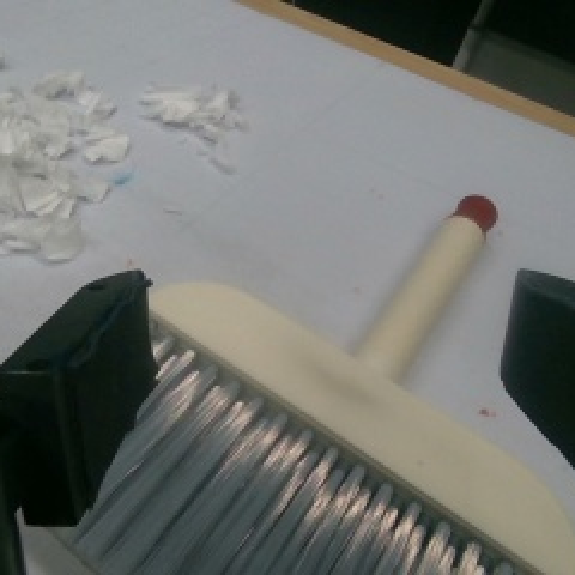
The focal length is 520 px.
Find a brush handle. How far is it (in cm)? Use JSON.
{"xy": [386, 350], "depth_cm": 21.3}
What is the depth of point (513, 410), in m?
0.21
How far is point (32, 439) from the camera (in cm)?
6.7
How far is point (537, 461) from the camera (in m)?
0.19
